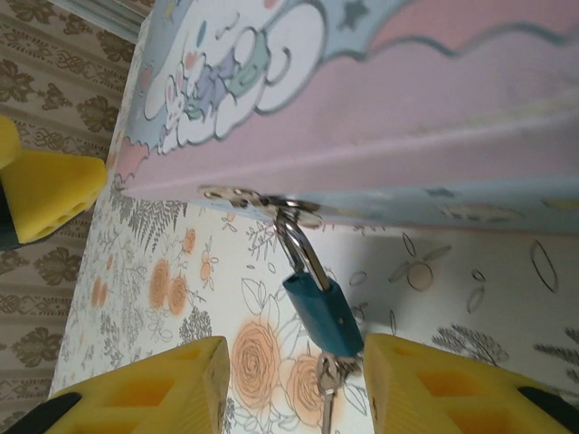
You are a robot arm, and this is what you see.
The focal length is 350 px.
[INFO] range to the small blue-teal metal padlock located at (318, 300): 11 cm
